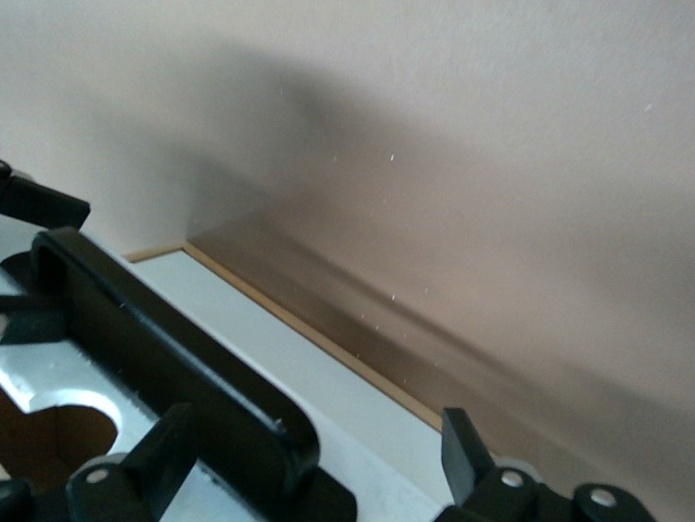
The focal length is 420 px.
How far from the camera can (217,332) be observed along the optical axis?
29.7 cm

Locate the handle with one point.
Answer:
[163,348]

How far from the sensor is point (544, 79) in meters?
0.200

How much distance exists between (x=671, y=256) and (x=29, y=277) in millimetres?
295

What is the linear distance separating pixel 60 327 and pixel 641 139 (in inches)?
10.74

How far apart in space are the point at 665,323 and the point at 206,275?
0.307 metres

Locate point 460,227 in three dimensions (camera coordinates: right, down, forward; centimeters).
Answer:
(6.4, -2.0, 24.2)

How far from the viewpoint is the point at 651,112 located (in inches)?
7.16

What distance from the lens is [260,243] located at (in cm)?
33.2

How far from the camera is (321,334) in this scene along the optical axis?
324 mm

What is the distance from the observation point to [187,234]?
38.0 centimetres

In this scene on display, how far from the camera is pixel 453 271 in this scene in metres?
0.252

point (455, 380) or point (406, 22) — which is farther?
point (455, 380)

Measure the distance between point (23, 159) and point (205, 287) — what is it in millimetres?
371

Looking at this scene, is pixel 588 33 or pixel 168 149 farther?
pixel 168 149

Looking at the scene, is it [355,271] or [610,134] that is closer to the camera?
[610,134]

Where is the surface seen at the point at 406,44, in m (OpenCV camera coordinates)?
(0.031, -0.120, 0.230)

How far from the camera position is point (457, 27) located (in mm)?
214
